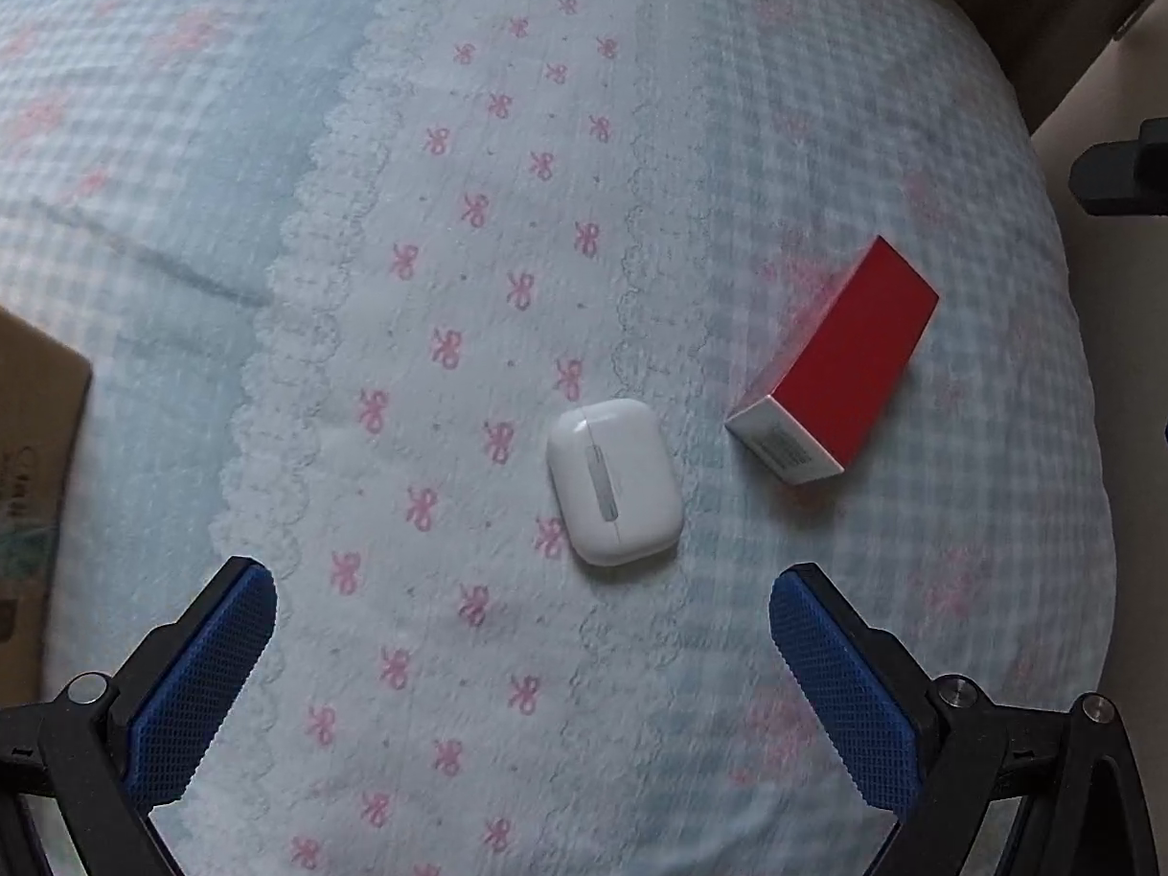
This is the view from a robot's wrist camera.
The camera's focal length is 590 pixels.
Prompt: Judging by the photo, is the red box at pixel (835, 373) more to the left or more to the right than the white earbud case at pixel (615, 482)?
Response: right

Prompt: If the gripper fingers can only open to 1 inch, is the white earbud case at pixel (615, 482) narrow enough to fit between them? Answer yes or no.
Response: no

